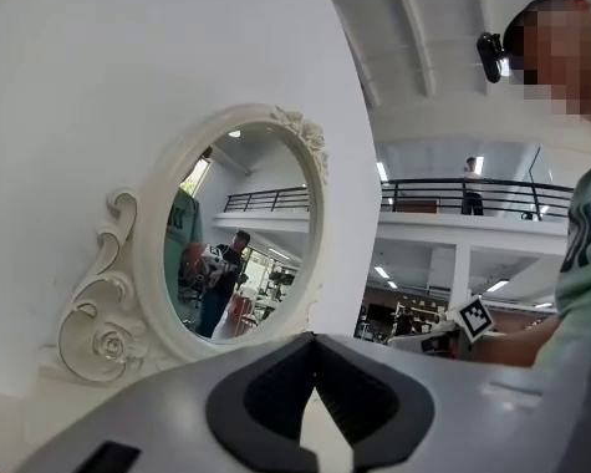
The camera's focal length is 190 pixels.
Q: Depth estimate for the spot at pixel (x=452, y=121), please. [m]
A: 3.317 m.
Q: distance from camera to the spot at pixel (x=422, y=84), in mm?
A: 3396 mm.
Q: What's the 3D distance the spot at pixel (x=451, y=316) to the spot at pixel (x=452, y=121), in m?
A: 5.537 m.
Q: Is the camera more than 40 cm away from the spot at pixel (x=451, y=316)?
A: No.
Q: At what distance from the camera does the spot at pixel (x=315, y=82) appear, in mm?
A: 589 mm.
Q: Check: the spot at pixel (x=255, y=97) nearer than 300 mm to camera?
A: No.
